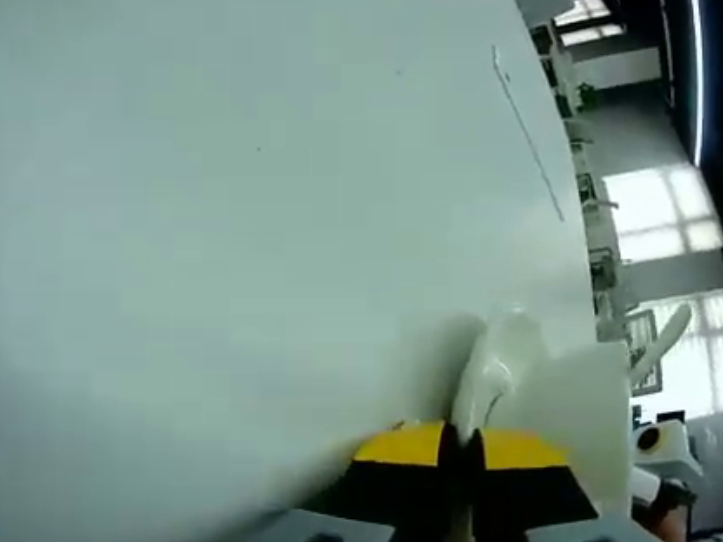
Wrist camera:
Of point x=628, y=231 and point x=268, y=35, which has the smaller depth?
Point x=268, y=35
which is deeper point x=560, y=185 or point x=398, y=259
Point x=560, y=185
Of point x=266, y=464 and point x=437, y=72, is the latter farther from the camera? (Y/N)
Y
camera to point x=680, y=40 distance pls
265.9 centimetres
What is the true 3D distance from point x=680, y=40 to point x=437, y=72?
545.3 centimetres
